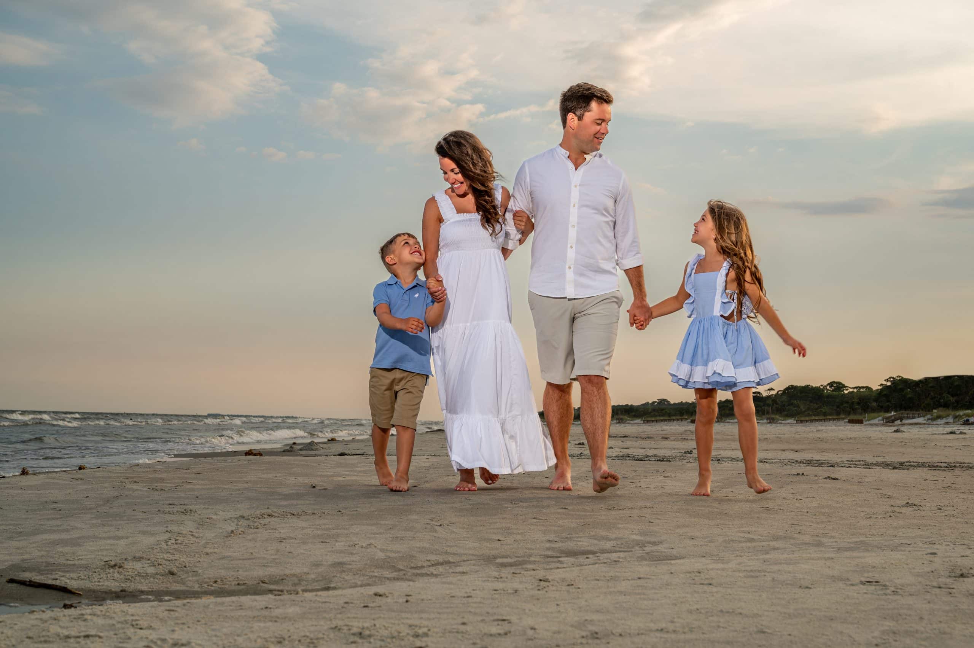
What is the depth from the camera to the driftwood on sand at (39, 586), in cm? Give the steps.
Opposite edges: (7, 579), (81, 592)
True size across the line of sight ≈ 26.1 cm
Apparent size = sqrt((81 - 7)^2 + (592 - 579)^2) = 75 px
Focal length ≈ 830 px
Depth = focal length * true size / apparent size = 830 * 26.1 / 75 = 288.8 cm
